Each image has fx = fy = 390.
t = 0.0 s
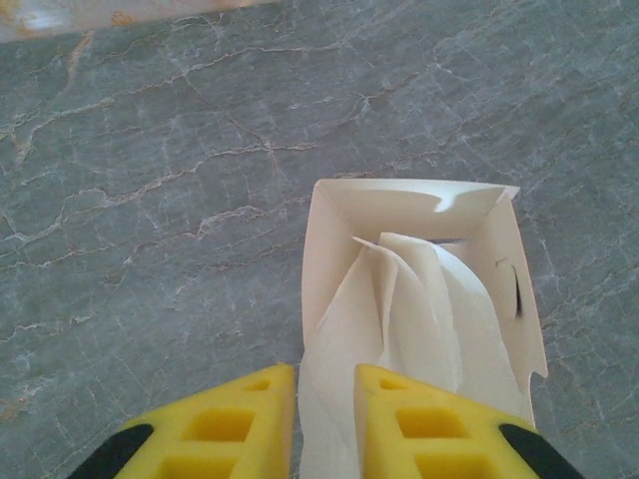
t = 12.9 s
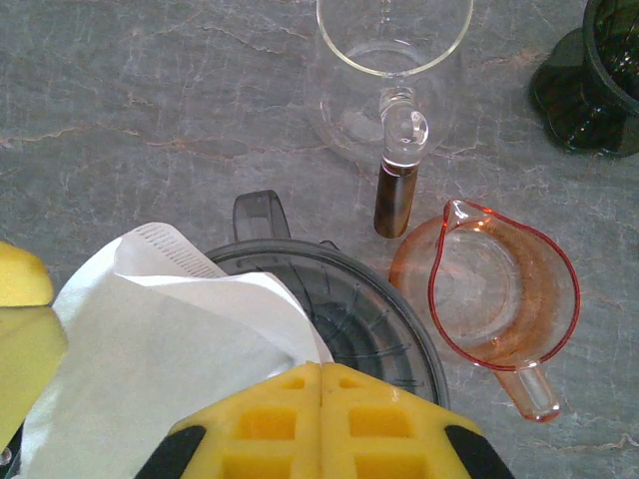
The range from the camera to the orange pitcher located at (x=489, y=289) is 27.9 cm.
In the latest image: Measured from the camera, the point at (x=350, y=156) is 29.7 cm away.
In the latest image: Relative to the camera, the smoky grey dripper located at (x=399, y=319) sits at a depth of 11.8 cm.
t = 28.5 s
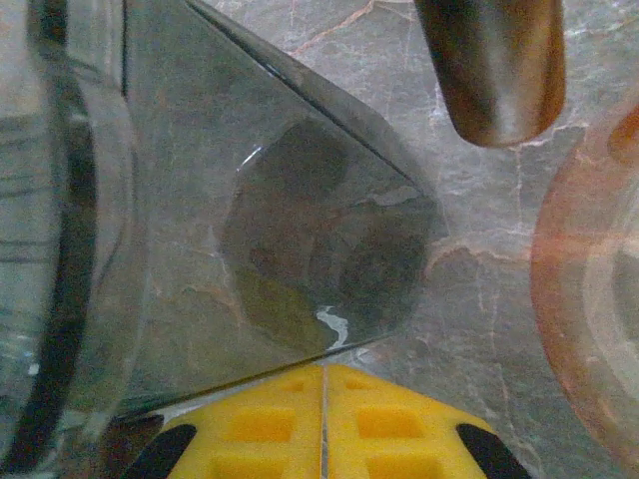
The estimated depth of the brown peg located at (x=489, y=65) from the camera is 6.4 cm.
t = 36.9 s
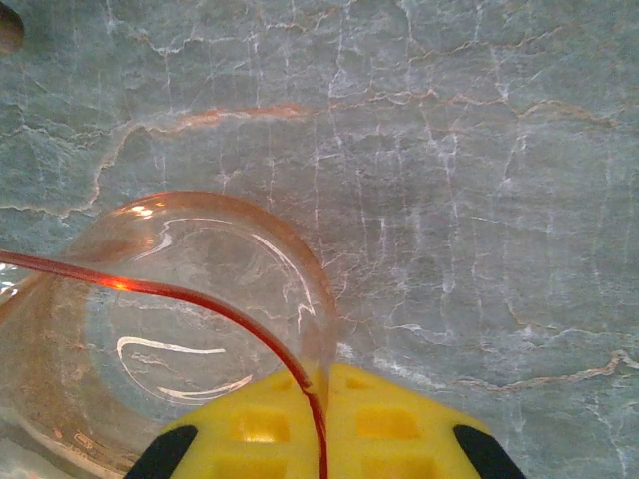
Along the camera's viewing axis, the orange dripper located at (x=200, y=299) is 17.3 cm out.
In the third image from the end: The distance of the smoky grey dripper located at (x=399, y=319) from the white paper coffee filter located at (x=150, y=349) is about 7.3 cm.
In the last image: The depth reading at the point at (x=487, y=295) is 15.2 cm.
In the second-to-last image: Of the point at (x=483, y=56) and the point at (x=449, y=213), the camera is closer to the point at (x=483, y=56).
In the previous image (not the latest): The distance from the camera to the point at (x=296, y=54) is 15.6 cm.
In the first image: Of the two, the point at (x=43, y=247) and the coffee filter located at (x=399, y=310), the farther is the point at (x=43, y=247).
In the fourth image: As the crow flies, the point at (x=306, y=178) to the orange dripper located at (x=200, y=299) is 7.2 cm.
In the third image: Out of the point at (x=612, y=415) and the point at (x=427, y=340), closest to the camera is the point at (x=612, y=415).
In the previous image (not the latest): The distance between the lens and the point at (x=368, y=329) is 11.7 cm.
